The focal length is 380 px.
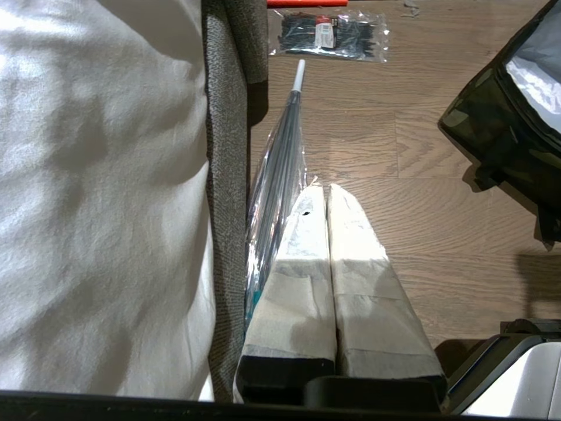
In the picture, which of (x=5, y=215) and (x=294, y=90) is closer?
(x=5, y=215)

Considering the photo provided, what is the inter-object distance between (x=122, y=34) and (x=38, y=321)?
0.143m

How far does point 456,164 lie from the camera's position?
0.617 m

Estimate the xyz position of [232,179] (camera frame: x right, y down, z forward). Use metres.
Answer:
(-0.051, -0.032, 0.401)

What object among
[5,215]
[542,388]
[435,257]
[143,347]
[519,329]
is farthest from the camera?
[435,257]

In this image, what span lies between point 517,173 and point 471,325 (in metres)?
0.255

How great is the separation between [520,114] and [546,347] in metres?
0.307

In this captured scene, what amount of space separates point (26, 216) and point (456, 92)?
2.190 ft

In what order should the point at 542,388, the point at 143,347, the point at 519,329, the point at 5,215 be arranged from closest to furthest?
1. the point at 5,215
2. the point at 143,347
3. the point at 542,388
4. the point at 519,329

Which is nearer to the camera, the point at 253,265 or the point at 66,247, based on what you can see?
the point at 66,247

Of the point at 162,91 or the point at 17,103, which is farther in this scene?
the point at 162,91

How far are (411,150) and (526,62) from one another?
9.07 inches

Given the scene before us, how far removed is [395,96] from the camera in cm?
64.1

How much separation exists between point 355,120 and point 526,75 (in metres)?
0.283

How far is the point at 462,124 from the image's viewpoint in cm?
62.1

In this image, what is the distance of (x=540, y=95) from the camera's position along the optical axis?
59.9 centimetres

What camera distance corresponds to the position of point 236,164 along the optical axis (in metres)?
0.421

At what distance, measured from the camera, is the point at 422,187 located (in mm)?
611

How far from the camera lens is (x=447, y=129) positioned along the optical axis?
0.628m

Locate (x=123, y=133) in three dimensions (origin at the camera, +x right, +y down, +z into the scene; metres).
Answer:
(-0.081, -0.040, 0.196)

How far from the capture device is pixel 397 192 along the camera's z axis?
2.007ft

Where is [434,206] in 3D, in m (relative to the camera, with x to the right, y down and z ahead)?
(0.249, -0.006, 0.605)

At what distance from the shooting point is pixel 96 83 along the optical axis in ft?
0.574
